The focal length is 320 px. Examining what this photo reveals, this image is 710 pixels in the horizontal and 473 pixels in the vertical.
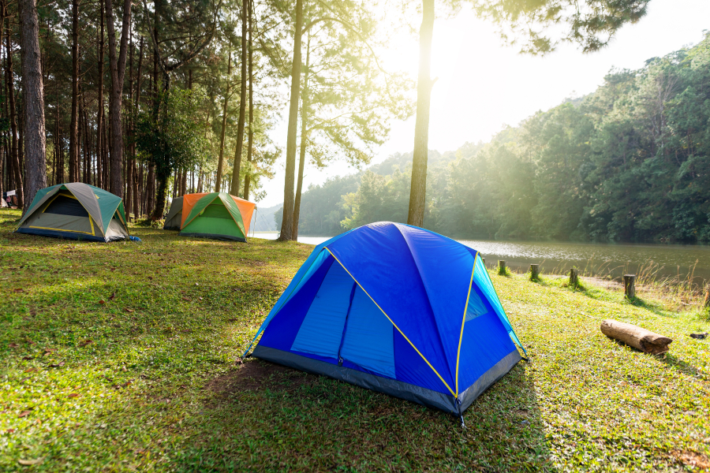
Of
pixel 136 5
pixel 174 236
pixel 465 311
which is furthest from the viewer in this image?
pixel 136 5

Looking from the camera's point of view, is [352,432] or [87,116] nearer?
[352,432]

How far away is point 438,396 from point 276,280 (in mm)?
4612

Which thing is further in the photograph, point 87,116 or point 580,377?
point 87,116

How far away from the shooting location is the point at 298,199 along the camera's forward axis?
48.7ft

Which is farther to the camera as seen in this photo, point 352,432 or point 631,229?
point 631,229

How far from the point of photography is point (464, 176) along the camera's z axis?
5228 centimetres

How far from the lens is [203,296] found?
209 inches

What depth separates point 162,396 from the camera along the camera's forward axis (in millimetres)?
2777

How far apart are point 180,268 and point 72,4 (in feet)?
46.9

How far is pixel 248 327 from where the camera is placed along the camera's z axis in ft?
14.5

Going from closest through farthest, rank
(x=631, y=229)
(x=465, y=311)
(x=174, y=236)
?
(x=465, y=311) → (x=174, y=236) → (x=631, y=229)

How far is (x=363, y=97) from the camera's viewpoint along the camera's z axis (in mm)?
13273

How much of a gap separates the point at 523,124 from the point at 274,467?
51.1 meters

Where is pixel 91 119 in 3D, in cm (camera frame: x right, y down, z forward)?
(-1999, -890, 2425)

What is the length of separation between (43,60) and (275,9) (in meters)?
12.1

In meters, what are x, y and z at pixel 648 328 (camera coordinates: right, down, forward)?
(4.76, 1.49, 5.17)

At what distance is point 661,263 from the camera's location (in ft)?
50.3

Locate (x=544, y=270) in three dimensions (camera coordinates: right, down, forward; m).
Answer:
(8.75, 1.58, 14.73)

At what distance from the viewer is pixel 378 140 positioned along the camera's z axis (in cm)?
1408

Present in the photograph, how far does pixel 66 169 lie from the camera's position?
4003 centimetres

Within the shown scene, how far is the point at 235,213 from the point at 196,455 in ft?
33.7

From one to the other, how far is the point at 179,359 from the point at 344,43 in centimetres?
1367
